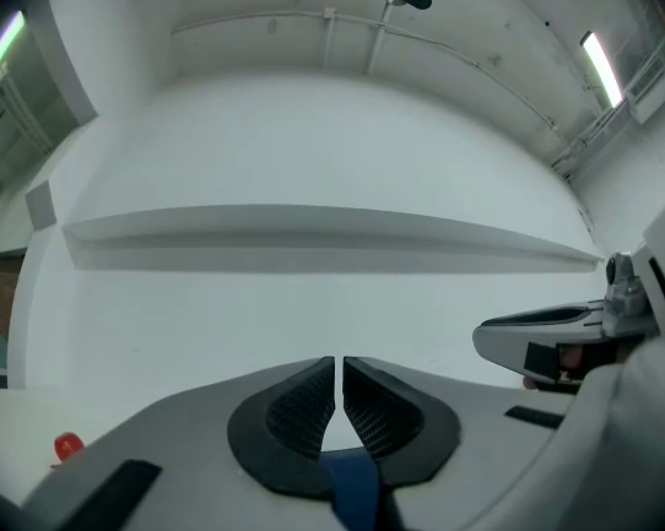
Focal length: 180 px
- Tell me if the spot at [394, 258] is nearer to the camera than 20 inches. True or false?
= False
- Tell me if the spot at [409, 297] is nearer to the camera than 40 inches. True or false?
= True
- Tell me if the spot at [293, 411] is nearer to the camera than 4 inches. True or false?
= True
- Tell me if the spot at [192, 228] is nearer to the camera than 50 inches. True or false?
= True
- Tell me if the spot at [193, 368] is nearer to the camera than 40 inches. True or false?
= True
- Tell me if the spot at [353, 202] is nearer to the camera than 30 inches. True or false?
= True
